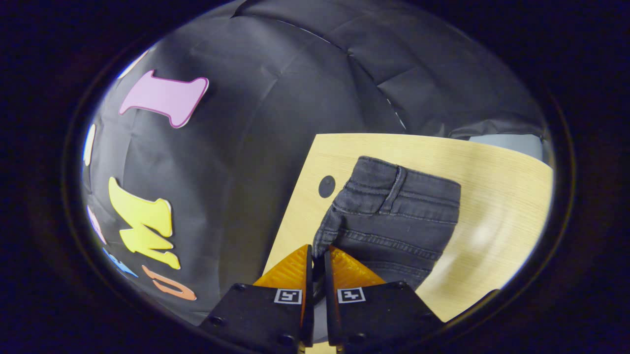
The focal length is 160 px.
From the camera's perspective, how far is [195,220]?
362mm

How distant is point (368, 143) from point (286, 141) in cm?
27.1

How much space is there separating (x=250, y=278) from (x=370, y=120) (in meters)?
0.940

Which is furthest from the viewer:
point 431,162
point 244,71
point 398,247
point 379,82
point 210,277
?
point 379,82

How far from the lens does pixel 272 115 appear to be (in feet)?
1.424

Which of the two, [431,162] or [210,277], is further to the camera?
[210,277]

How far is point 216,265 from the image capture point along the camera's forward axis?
0.420 m

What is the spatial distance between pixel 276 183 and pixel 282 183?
0.069ft

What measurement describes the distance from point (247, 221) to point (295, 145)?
326 millimetres

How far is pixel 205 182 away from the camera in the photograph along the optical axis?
363 millimetres

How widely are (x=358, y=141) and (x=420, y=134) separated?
2.438 feet

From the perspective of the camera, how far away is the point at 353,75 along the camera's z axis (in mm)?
486

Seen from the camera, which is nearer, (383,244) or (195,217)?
(383,244)

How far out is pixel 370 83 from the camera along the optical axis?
1.869 feet

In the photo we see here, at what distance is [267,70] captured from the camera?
369mm

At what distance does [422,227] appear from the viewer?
0.134 metres

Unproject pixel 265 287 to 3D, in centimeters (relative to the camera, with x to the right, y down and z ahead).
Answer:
(-2.6, 6.2, 6.0)

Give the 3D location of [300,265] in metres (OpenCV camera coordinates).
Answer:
(-0.011, 0.067, 0.096)

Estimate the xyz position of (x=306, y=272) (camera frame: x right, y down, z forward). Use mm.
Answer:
(-6, 67, 86)

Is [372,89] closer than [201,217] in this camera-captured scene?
No

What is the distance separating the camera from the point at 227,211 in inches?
16.40

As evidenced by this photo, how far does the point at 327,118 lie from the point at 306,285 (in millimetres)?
552

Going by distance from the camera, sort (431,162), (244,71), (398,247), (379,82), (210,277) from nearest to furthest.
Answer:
(398,247), (431,162), (244,71), (210,277), (379,82)
